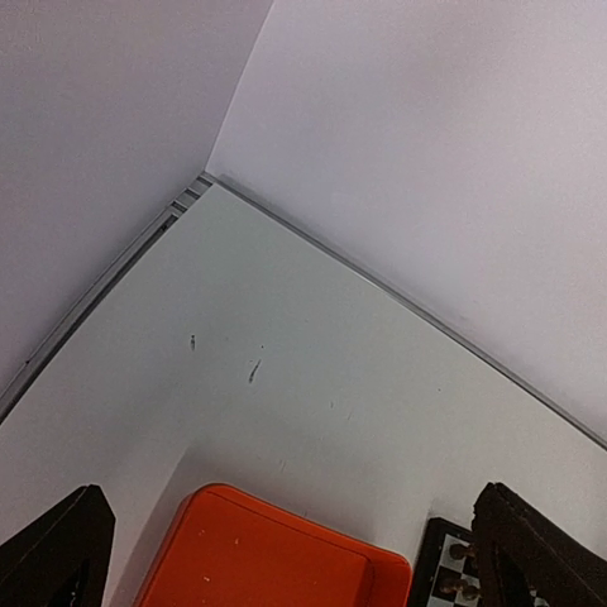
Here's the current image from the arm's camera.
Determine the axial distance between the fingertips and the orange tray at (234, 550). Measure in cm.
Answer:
12.2
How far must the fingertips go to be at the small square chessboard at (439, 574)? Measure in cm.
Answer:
34.6
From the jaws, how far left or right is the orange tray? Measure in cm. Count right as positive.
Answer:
-4.5
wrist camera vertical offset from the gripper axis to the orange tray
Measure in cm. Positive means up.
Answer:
-22.0
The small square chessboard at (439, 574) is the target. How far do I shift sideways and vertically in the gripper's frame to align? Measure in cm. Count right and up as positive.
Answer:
(13.9, -29.0)
